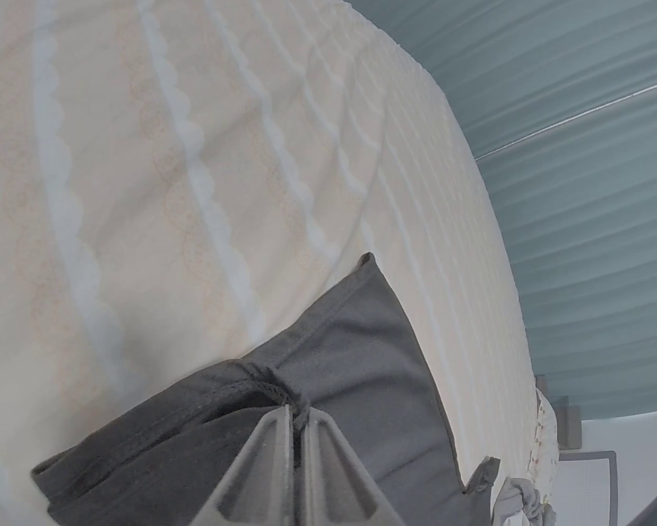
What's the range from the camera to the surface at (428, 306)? 13.0 inches
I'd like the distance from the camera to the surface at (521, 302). 54.6 inches
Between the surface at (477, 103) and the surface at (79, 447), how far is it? 68.5 inches
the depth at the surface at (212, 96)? 6.6 inches
